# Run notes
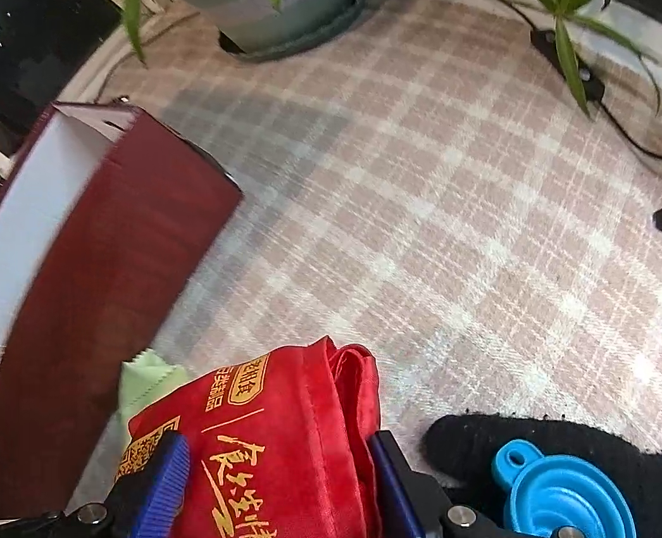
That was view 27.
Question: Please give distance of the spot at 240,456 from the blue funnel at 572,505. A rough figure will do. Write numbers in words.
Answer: Five inches

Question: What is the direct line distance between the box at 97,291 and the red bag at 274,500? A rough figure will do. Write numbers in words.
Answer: Six inches

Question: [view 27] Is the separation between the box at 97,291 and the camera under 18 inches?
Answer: Yes

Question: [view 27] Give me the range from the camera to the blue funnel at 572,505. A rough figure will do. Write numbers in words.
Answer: Four inches

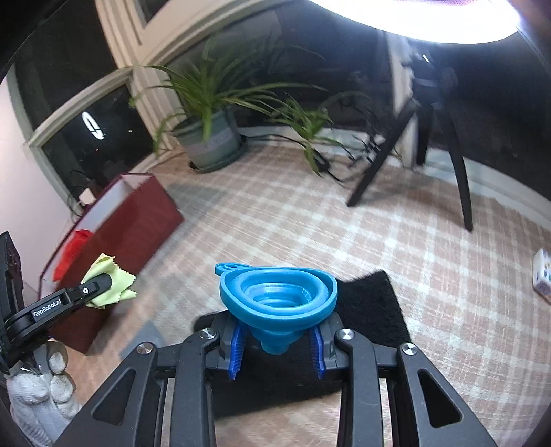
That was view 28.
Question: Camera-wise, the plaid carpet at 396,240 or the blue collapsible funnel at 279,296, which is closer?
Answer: The blue collapsible funnel

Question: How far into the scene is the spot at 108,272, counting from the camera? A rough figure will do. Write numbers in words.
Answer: Seven inches

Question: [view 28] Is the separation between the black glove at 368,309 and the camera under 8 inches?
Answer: Yes

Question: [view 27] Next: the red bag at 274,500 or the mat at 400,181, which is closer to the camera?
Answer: The red bag

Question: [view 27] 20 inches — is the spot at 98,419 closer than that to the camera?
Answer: Yes

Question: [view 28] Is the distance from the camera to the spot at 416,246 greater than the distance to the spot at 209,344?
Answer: Yes

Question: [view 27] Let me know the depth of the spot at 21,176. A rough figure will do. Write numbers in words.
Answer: Ten inches

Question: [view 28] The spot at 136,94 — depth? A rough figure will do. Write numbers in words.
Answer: Eighteen inches

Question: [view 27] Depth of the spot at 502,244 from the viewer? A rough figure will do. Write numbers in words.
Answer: Seven inches

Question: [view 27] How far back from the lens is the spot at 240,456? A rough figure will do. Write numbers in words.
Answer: Four inches

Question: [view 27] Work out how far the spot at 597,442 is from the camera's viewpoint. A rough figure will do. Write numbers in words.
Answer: Five inches

